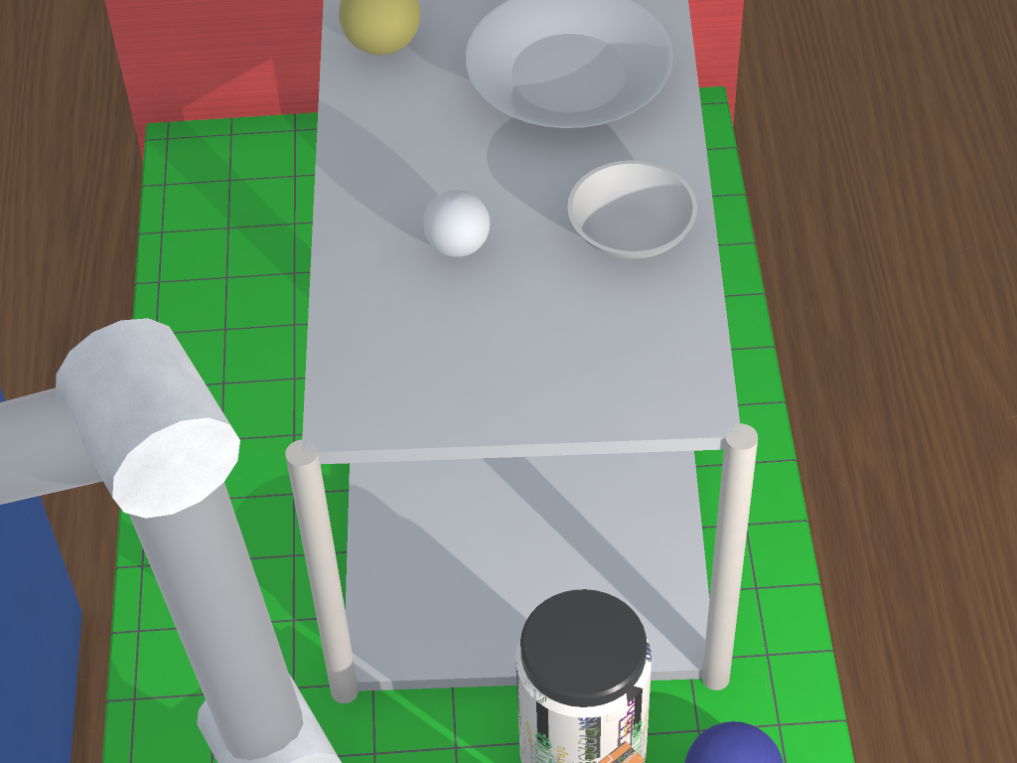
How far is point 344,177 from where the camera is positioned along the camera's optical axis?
1.339 metres

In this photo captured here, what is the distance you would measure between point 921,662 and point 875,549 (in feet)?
0.535

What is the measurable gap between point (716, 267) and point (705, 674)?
0.304 metres

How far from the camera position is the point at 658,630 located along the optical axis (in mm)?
1431

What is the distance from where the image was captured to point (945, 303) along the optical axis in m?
2.706

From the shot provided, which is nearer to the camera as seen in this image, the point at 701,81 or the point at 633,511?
the point at 633,511

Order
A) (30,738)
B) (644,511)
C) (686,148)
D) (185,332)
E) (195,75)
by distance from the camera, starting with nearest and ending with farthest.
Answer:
1. (686,148)
2. (644,511)
3. (185,332)
4. (195,75)
5. (30,738)

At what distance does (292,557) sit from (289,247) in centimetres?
31.3

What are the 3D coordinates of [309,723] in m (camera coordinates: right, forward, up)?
(-0.125, 1.256, -0.214)

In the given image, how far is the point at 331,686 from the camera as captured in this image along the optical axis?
1404 mm

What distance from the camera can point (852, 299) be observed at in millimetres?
2715

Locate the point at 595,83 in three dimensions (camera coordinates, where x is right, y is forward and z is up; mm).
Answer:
(60, 1383, 205)

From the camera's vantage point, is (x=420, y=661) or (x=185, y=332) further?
(x=185, y=332)

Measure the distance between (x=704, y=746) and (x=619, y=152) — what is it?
39.9cm

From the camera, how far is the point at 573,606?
128.4cm

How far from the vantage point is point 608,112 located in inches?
53.22

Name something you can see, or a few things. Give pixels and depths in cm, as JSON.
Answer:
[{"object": "bowl", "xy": [632, 209], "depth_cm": 130.9}, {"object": "ball", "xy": [456, 223], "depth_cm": 126.0}]

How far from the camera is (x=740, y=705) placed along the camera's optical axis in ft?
4.609
